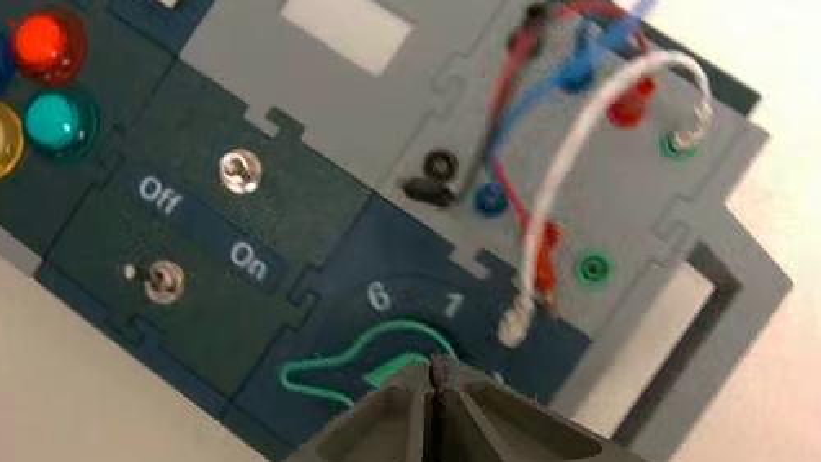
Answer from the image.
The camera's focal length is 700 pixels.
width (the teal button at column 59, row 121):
3 cm
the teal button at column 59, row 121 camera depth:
28 cm
